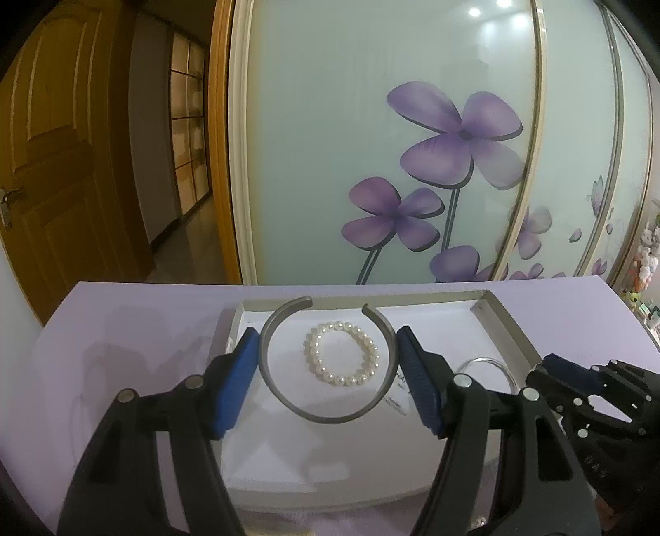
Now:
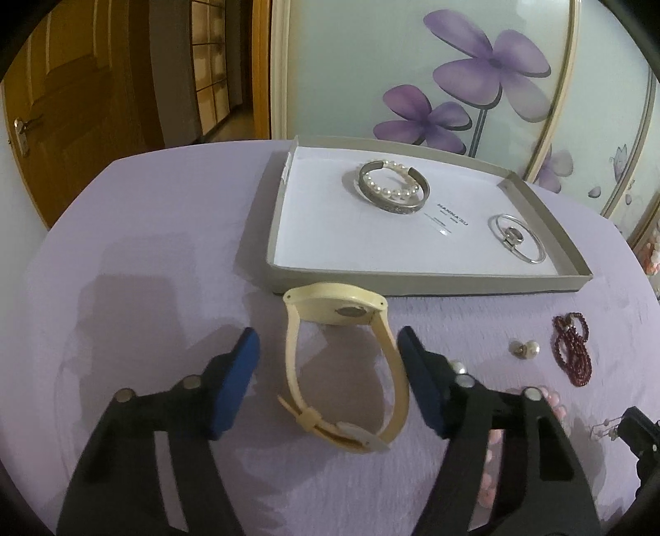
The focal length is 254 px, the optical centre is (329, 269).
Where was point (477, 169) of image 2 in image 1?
[446, 300]
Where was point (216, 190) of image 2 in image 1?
[168, 367]
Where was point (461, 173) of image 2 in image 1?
[428, 310]
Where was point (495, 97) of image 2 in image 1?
[466, 173]
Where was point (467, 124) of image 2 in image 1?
[439, 208]
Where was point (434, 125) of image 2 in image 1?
[405, 216]
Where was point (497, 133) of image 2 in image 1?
[471, 211]
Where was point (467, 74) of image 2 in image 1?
[436, 154]
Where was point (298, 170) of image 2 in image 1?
hidden
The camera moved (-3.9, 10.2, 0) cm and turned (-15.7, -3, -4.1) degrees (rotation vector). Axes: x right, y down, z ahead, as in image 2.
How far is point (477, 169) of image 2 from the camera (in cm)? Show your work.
Match in image 1: (446, 300)
Lens distortion: too large to triangulate
Depth by eye ≈ 27.2 cm
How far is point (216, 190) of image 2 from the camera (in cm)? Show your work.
Match in image 1: (168, 367)
Lens distortion: too large to triangulate
Depth by eye ≈ 21.7 cm
